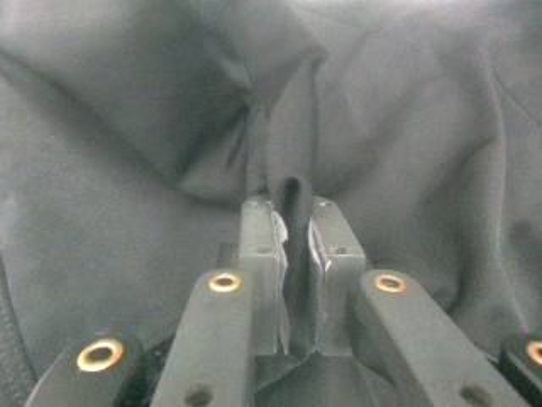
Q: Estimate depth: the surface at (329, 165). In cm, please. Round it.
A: approx. 17 cm
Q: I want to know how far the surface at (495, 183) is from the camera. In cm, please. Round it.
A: approx. 17 cm
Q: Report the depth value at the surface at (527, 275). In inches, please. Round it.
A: approx. 6 in
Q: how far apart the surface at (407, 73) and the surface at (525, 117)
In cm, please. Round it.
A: approx. 7 cm
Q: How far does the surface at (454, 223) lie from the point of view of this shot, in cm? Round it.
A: approx. 16 cm
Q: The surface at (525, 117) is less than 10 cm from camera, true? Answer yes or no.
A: no
